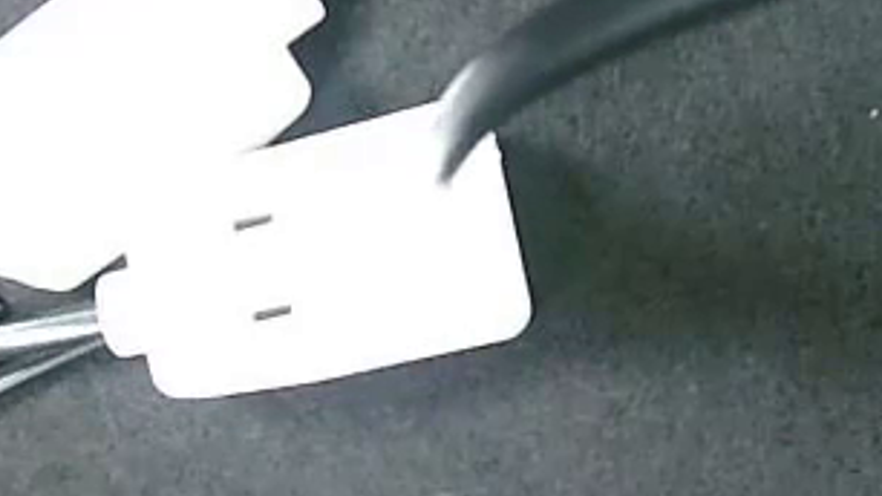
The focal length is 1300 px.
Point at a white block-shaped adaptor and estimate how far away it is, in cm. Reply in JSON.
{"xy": [318, 258], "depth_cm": 15.9}
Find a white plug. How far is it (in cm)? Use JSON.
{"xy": [151, 70], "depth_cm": 17.2}
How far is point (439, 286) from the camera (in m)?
0.157
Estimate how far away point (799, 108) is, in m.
0.163
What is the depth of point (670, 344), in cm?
16.8
